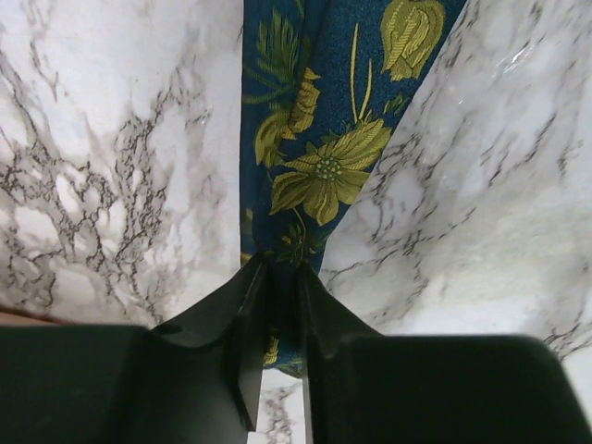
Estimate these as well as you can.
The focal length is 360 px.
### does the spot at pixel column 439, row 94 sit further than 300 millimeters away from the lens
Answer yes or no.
No.

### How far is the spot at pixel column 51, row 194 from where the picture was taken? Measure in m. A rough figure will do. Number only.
0.16

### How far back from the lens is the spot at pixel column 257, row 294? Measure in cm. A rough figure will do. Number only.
12

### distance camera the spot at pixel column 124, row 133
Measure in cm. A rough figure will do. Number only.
14

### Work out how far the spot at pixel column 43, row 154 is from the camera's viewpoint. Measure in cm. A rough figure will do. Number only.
15

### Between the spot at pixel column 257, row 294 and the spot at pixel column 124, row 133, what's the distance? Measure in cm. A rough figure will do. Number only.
8

